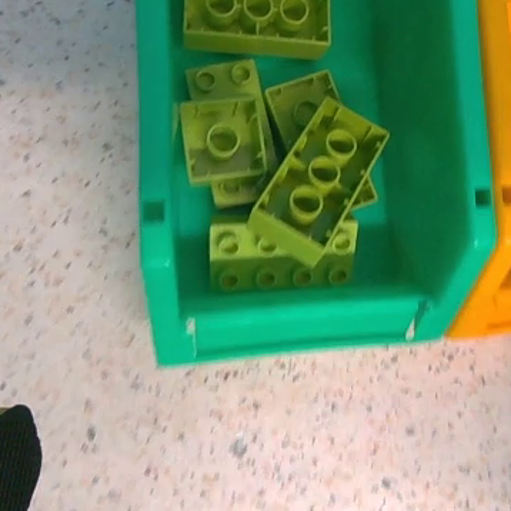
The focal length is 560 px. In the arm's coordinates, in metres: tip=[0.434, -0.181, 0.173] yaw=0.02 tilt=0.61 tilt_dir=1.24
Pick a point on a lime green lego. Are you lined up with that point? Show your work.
Lime green lego: at (243, 9)
Where the gripper would land if it went straight down: (228, 354)
Gap right in the picture ≈ 0.005 m
Gap up in the picture ≈ 0.144 m
Picture right, in the arm's axes = (cos(yaw), sin(yaw)) = (cos(0.02), sin(0.02)) = (1.000, 0.020)
Picture up, in the arm's axes = (-sin(yaw), cos(yaw)) = (-0.020, 1.000)
Move = gap right · picture right + gap up · picture up = 0.005 · (1.000, 0.020) + 0.144 · (-0.020, 1.000) = (0.002, 0.144) m
Goal = tip + move = (0.434, -0.181) + (0.002, 0.144) = (0.436, -0.037) m
Length of the move = √(0.002² + 0.144²) = 0.144 m
Lined up (within 0.02 m)? 0.144 ≥ 0.02, so no
